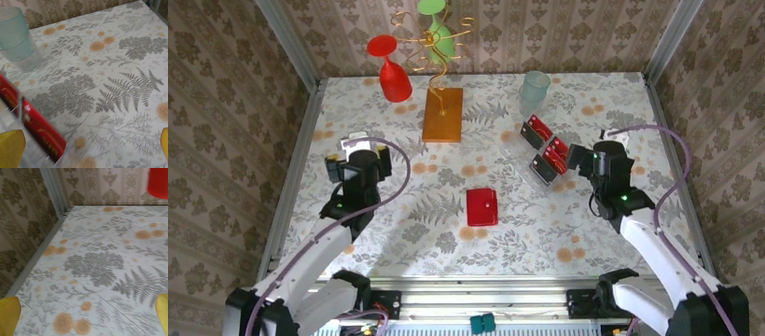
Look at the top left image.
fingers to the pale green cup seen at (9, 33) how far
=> Close to 0.273 m.
